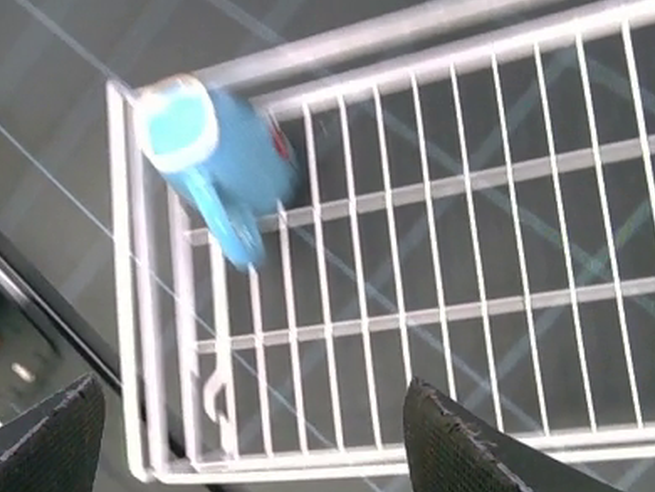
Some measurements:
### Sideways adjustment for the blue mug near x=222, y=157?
My estimate is 2.4 centimetres left.

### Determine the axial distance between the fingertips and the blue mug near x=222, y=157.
24.4 centimetres from the fingertips.

